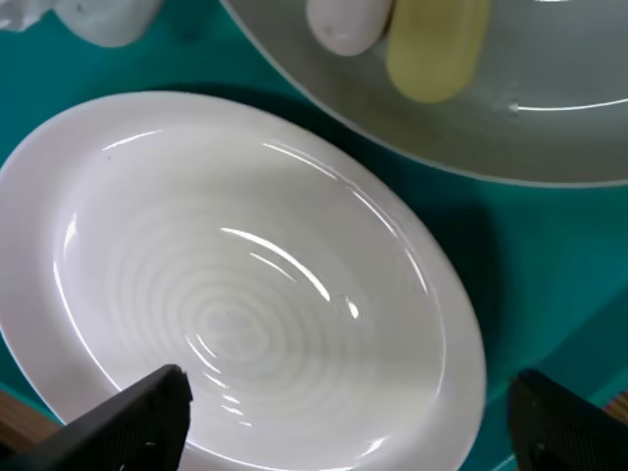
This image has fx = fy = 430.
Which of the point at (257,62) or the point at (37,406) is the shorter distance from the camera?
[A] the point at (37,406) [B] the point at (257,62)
[B]
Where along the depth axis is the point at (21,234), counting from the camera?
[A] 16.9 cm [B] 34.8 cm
[A]
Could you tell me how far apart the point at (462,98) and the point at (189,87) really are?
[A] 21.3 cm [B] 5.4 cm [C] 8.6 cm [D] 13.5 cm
[C]
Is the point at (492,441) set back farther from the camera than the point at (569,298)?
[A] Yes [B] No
[A]
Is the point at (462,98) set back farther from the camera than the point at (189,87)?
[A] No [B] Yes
[A]
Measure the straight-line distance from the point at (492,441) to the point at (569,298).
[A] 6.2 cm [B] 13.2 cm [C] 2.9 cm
[A]
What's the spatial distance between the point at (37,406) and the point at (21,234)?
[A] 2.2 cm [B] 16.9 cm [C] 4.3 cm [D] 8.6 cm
[D]
